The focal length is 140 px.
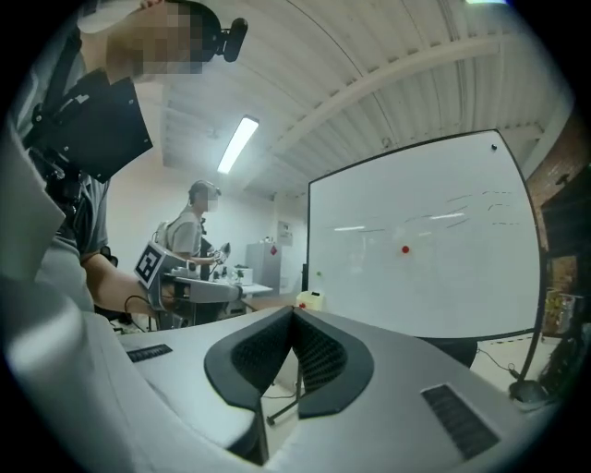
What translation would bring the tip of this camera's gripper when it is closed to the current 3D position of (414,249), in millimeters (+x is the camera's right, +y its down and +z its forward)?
(600, 28, 452)

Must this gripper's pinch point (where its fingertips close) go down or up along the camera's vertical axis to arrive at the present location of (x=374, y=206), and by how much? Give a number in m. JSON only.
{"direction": "up", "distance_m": 0.211}

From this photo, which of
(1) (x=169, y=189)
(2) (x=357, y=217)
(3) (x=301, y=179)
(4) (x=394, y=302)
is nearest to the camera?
(4) (x=394, y=302)

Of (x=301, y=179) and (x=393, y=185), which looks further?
(x=301, y=179)

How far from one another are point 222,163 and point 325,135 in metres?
1.881

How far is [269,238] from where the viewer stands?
3360 mm

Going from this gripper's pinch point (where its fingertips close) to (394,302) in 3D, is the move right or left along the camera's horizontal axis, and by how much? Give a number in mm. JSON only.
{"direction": "right", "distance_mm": 515}

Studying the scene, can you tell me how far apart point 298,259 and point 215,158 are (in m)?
3.669

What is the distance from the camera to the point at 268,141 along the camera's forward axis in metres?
2.319

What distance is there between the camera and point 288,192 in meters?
4.237

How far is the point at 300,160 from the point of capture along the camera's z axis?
280.4cm

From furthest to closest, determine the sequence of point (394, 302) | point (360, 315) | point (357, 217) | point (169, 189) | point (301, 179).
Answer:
1. point (301, 179)
2. point (169, 189)
3. point (357, 217)
4. point (360, 315)
5. point (394, 302)

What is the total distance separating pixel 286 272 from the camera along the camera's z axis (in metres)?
4.090

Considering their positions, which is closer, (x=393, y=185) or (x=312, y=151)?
(x=393, y=185)

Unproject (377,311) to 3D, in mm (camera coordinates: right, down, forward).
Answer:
(440, 415, 615)

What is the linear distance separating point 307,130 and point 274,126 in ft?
1.967

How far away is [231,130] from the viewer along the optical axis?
2.009 meters

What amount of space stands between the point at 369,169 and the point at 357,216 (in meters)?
0.329

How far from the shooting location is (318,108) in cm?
158.2

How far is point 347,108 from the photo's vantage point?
156.3cm

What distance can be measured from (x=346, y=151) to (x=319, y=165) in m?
0.711

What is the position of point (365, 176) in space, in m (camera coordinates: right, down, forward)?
(0.462, -0.367, 0.810)

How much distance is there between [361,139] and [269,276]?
335.4cm

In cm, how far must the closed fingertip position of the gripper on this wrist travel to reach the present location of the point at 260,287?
253.9

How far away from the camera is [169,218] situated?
2.393 metres

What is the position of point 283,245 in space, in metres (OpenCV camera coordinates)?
(-0.301, 0.357, 4.146)
